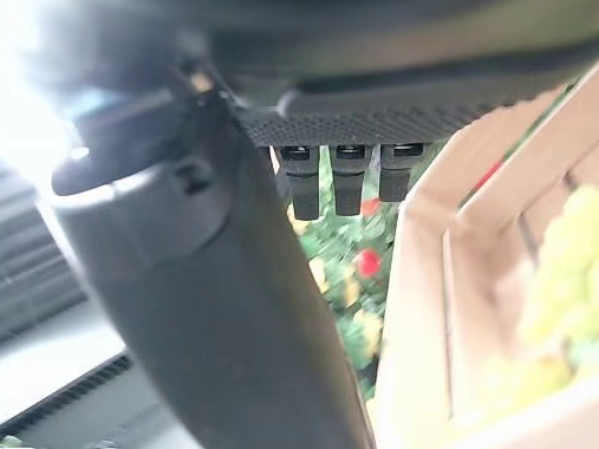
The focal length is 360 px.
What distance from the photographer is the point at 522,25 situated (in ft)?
0.160

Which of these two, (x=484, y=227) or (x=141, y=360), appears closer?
(x=141, y=360)

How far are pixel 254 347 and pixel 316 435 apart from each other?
3.1 centimetres

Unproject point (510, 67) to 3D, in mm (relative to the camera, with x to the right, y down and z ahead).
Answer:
(31, -23, 54)

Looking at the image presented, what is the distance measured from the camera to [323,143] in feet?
0.278

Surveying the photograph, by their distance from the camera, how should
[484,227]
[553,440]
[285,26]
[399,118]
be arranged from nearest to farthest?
[285,26] < [399,118] < [553,440] < [484,227]

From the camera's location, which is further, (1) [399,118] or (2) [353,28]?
(1) [399,118]

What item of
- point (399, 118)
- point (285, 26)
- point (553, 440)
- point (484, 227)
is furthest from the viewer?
point (484, 227)

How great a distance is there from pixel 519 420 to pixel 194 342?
12.9 cm

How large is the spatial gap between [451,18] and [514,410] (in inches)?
8.44

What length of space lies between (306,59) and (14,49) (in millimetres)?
39

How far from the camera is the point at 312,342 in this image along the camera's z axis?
0.073m

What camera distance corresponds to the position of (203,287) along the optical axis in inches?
2.35

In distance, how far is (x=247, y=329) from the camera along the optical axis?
0.065m

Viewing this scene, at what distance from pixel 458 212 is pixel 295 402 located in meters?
0.475

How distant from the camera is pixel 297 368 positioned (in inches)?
2.81

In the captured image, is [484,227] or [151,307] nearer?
[151,307]

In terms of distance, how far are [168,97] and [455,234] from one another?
19.51 inches

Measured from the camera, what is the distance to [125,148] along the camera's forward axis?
0.174 feet

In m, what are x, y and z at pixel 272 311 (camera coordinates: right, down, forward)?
(-0.005, 0.017, 0.066)

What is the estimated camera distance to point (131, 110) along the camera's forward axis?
0.172ft

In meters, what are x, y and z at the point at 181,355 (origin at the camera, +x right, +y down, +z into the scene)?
(-0.022, 0.025, 0.065)

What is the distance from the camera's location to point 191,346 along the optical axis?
0.211ft
